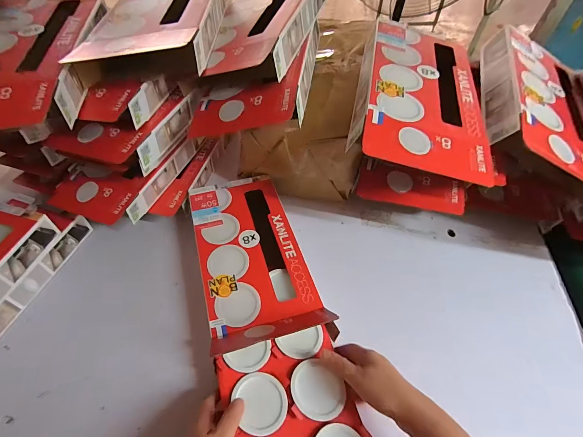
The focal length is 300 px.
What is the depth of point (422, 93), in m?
0.484
